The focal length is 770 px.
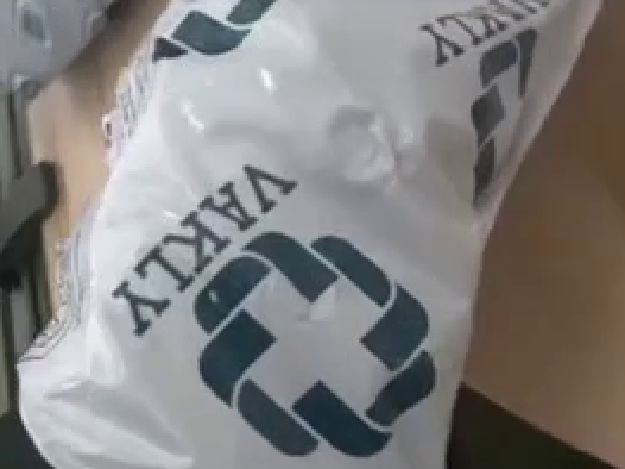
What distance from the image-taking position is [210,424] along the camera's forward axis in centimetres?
6.6

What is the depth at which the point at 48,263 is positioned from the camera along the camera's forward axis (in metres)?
0.30

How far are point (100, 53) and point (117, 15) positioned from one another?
1.7 cm

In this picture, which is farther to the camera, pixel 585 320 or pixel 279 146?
pixel 585 320

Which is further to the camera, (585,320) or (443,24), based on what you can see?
(585,320)

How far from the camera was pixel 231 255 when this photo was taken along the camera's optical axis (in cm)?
7.2

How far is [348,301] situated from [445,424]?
0.067 ft

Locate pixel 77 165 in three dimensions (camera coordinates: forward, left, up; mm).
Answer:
(308, 97, 29)

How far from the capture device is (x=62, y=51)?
0.958 feet

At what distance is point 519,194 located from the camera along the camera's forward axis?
0.546 feet

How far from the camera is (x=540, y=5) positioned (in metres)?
0.10

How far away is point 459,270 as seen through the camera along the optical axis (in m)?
0.08

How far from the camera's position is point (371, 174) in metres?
0.08

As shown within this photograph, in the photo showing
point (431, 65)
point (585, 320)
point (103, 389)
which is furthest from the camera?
point (585, 320)

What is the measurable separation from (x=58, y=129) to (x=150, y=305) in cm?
28.1

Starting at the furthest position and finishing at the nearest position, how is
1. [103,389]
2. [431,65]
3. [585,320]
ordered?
[585,320] > [431,65] > [103,389]

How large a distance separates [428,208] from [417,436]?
22 millimetres

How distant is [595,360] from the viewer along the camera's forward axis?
0.482 feet

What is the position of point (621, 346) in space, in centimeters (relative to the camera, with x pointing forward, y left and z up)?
(14.5, -5.2, -2.0)

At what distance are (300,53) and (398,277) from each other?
0.03 m

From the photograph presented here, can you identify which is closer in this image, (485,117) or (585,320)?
(485,117)

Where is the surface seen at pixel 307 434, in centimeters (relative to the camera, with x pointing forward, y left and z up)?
(6.8, 0.1, -1.7)
